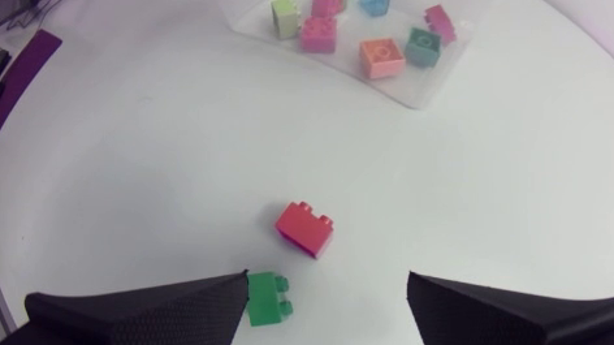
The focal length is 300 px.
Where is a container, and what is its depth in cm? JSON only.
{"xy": [406, 78], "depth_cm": 25.1}
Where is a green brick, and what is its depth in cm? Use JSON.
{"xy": [269, 300], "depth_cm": 16.5}
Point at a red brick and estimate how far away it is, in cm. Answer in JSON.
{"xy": [303, 227], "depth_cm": 17.9}
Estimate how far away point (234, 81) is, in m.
0.250
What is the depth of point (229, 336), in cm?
9.0
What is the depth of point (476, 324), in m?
0.064
